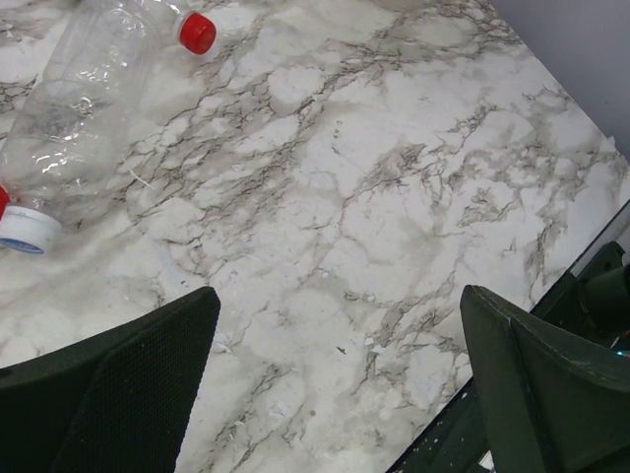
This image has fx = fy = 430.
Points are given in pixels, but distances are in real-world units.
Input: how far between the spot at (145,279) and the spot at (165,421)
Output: roughly 23.6 cm
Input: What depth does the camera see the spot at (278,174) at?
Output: roughly 39.9 cm
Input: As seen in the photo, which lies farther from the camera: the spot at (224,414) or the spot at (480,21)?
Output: the spot at (480,21)
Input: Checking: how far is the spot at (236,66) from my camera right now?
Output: roughly 43.6 cm
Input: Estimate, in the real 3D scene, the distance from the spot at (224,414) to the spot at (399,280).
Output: roughly 18.4 cm
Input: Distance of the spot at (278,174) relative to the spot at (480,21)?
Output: roughly 42.3 cm
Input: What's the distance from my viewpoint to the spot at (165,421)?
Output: roughly 11.2 cm
